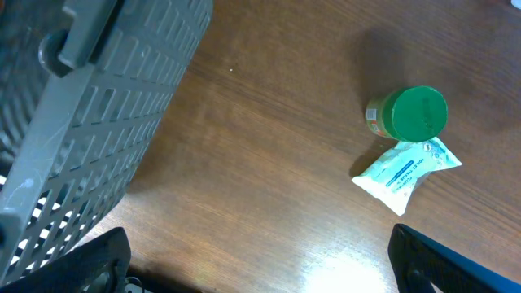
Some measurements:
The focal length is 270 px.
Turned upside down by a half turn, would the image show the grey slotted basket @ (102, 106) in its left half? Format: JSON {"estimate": "no"}
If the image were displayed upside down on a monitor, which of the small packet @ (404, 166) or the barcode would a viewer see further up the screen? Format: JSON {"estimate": "the small packet"}
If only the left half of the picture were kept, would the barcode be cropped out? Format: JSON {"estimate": "yes"}
